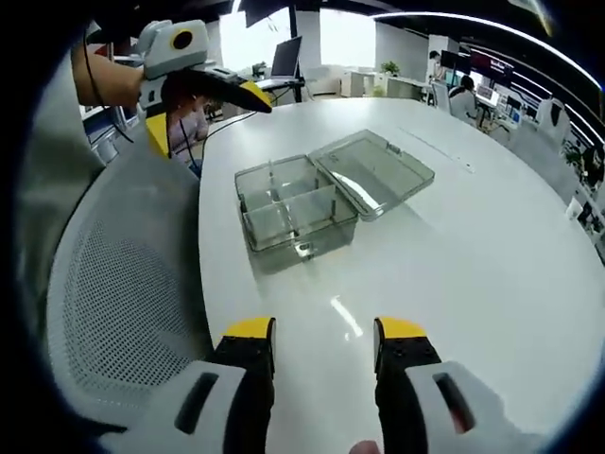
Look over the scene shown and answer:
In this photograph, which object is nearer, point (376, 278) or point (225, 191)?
point (376, 278)

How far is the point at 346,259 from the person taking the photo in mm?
226

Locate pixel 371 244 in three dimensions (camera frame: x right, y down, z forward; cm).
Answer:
(6.6, 1.7, 23.9)

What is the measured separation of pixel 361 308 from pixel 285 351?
0.277 ft

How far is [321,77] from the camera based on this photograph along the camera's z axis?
1941 millimetres

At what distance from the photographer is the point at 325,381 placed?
138 mm

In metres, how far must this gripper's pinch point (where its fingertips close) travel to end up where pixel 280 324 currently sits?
0.077

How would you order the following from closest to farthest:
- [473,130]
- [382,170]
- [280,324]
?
[280,324], [382,170], [473,130]

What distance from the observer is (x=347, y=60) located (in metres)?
3.342

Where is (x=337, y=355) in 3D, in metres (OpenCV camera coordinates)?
(0.018, 0.113, 0.155)

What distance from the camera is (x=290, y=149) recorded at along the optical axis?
0.421 m

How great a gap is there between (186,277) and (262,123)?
21.91 inches

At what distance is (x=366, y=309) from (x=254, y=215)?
15.4cm

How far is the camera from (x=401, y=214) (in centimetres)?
27.3

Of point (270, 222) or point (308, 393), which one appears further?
point (270, 222)

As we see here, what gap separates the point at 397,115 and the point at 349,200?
0.659 m

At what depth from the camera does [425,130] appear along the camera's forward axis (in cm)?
54.7

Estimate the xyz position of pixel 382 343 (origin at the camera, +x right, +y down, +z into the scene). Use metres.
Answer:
(0.030, 0.053, 0.079)

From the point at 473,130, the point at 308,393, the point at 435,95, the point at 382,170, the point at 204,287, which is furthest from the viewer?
the point at 435,95

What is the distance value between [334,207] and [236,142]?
0.402 m

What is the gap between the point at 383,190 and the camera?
0.233m

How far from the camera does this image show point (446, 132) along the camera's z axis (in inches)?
21.98

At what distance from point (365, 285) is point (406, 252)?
7.2 cm

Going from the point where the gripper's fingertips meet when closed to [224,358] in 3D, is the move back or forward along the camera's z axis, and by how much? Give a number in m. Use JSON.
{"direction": "back", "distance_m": 0.064}

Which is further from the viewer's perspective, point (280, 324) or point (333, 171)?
point (333, 171)

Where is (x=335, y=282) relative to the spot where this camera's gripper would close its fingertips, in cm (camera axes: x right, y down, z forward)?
(0.8, 0.0, 7.9)

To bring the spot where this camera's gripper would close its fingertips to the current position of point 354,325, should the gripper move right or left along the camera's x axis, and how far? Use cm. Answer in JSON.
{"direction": "right", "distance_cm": 2.5}
